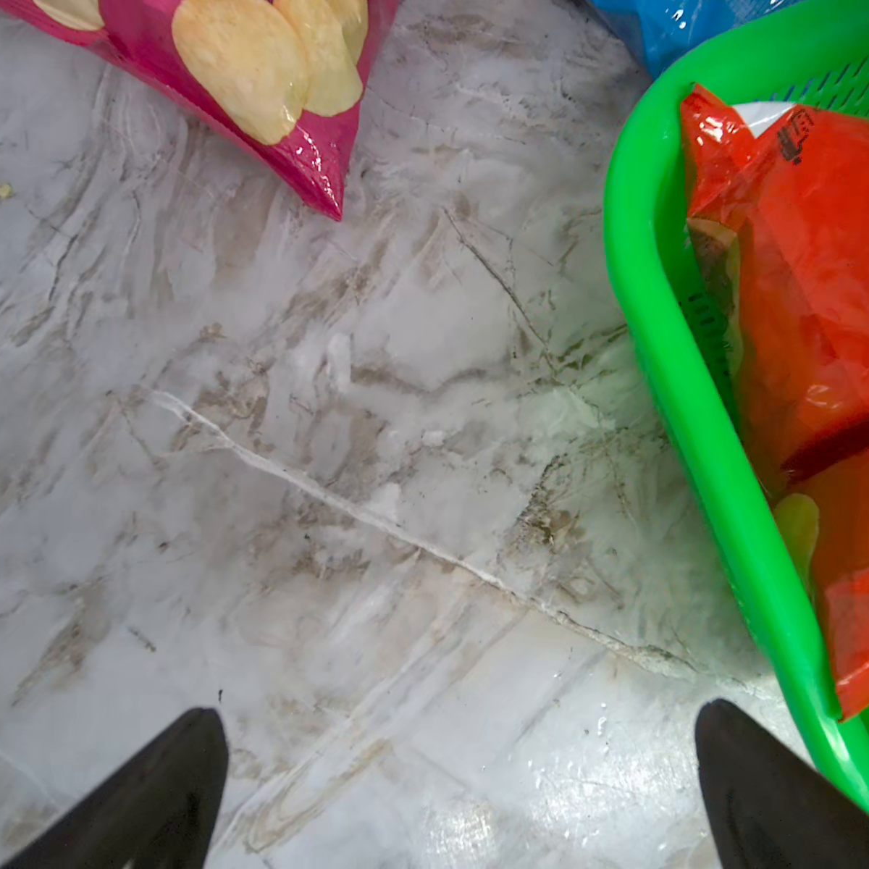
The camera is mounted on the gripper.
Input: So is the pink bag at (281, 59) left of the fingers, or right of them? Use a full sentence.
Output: With the gripper as reference, the pink bag sits to the left.
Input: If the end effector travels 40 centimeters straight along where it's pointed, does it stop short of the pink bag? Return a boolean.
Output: False
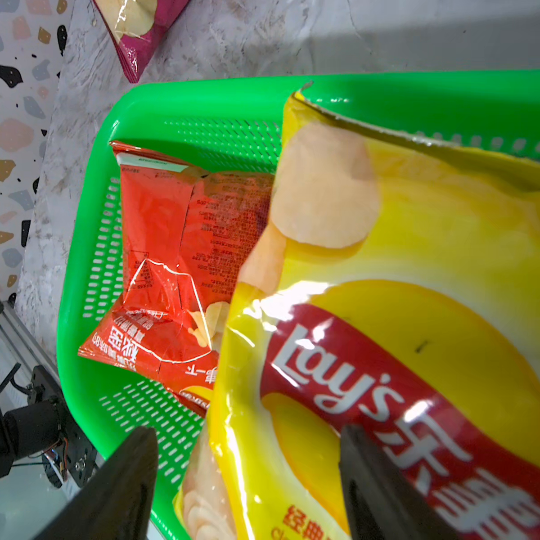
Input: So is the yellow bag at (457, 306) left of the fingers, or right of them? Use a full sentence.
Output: With the gripper as reference, the yellow bag at (457, 306) sits to the right.
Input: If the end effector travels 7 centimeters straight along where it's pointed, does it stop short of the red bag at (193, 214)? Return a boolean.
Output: True
